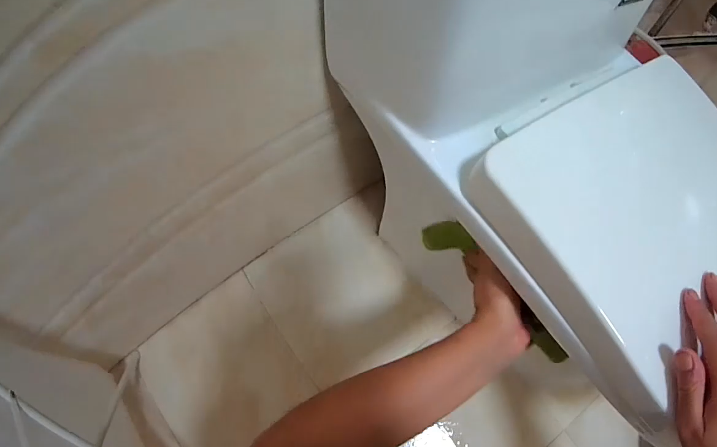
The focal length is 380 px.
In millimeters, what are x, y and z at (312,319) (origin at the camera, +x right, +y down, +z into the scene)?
(-81, 162, 632)

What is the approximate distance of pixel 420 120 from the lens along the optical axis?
1.004ft

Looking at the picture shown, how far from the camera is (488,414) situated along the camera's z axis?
0.547 meters

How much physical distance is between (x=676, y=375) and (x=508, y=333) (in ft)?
0.524

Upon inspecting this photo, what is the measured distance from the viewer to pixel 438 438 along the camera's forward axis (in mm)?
531

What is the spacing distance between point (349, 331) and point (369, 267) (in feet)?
0.389

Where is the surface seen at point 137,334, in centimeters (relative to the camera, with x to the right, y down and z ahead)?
(-41.7, 18.5, 59.0)

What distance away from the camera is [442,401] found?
0.291 meters

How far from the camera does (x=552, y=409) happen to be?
55.3 cm

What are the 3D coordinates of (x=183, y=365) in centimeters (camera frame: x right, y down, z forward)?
(-32.7, 24.2, 59.7)

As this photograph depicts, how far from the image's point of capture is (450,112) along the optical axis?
0.301 m

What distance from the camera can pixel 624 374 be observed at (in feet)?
0.665

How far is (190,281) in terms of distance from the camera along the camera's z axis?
0.596m

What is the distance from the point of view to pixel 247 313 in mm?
637
